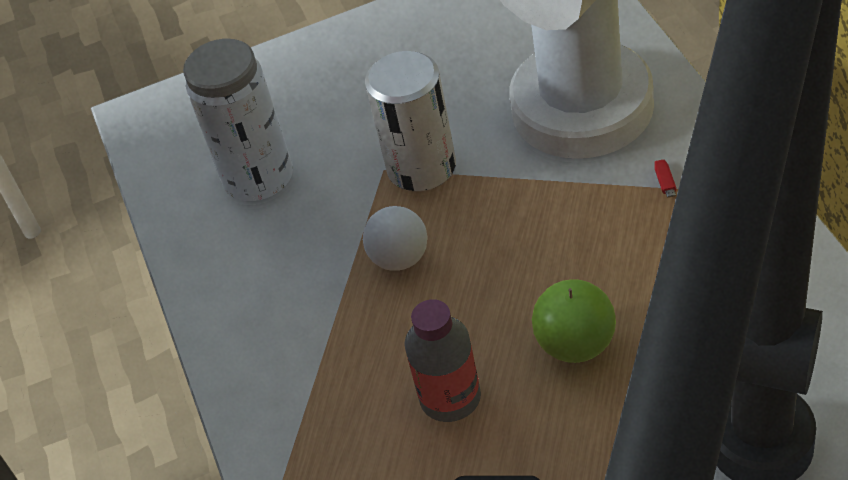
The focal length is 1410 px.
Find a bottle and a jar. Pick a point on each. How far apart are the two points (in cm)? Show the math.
Bottle: pixel (442, 363), depth ≈ 108.3 cm
Jar: pixel (238, 119), depth ≈ 124.9 cm
Gap in the image plane ≈ 26.9 cm
Depth gap = 124.9 - 108.3 = 16.6 cm
Total distance = sqrt(gap in the image plane^2 + depth gap^2) = sqrt(26.9^2 + 16.6^2) = 31.6 cm
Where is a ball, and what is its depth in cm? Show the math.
Position in the image: (395, 238)
Edge pixels: (366, 252), (423, 224)
Span in the image = sqrt((423 - 366)^2 + (252 - 224)^2) = 64 px
Physical span ≈ 5.5 cm
Distance from the camera = focal length * physical span / span in the image = 1410 * 5.5 / 64 = 121.2 cm
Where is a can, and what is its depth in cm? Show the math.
Position in the image: (411, 120)
Edge pixels: (395, 52), (429, 189)
Span in the image = sqrt((429 - 395)^2 + (189 - 52)^2) = 141 px
Physical span ≈ 13.2 cm
Distance from the camera = focal length * physical span / span in the image = 1410 * 13.2 / 141 = 132.0 cm
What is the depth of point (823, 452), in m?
1.07
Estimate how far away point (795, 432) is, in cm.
104.8
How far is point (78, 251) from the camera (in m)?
2.27
